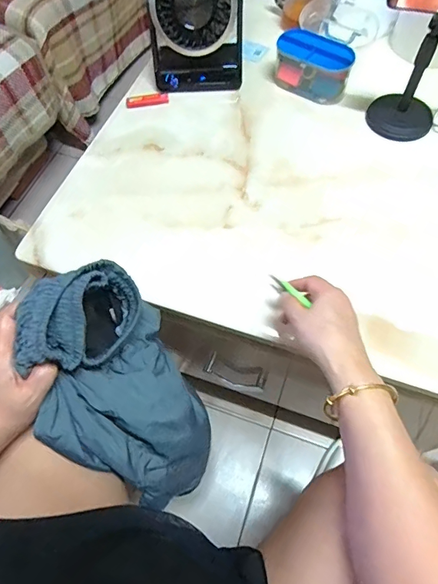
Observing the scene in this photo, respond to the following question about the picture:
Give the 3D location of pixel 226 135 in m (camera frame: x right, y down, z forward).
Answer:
(0.014, -0.295, 0.762)

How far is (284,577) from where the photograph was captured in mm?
396

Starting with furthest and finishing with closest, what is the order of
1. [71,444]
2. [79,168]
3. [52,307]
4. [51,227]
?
[79,168]
[51,227]
[71,444]
[52,307]

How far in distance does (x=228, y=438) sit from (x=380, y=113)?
0.709m

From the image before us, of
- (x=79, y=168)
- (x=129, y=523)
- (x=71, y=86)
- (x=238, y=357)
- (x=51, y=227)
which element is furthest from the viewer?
(x=71, y=86)

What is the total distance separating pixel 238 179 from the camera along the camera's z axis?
0.664 meters

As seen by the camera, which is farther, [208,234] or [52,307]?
[208,234]

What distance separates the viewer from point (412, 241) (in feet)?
1.974

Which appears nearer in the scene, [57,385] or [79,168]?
[57,385]

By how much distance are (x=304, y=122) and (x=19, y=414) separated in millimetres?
649

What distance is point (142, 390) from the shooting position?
18.01 inches

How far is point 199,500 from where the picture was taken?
32.68 inches

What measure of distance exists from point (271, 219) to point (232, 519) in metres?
0.603

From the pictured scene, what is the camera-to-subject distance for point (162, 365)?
0.525 meters

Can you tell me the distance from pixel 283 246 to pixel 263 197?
9.7cm

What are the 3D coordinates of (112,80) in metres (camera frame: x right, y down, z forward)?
(-0.368, -0.731, 1.394)

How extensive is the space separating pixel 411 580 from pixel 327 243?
42.1 centimetres

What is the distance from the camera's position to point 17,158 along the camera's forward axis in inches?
40.11

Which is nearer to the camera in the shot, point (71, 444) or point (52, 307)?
point (52, 307)

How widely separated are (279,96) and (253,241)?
335mm

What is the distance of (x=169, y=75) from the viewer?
0.756 metres

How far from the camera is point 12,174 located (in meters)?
1.092

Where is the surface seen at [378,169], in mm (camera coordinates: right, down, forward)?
(267, -205, 683)
